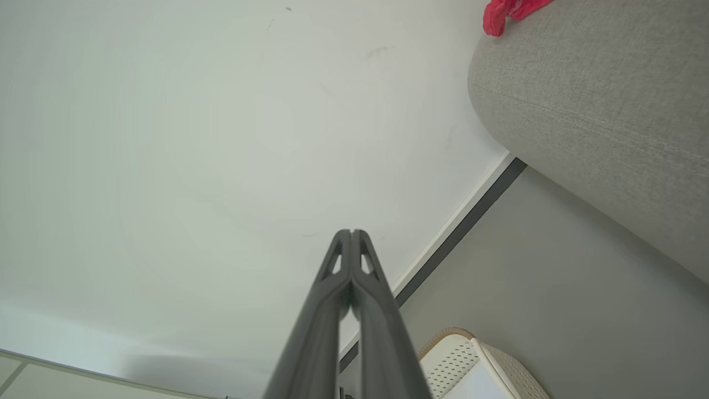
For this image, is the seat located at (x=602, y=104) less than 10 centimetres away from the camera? No.
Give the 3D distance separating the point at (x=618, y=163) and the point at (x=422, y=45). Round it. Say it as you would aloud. Forty-one centimetres.
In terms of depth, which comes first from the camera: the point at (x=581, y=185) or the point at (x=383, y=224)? The point at (x=581, y=185).
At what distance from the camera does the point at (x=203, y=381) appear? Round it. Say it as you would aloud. Ninety-five centimetres.
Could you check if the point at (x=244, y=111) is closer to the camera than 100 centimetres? Yes.
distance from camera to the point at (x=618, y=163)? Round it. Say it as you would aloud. Twenty centimetres.
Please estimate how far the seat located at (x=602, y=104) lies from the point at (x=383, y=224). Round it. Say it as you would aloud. Fifty-two centimetres.
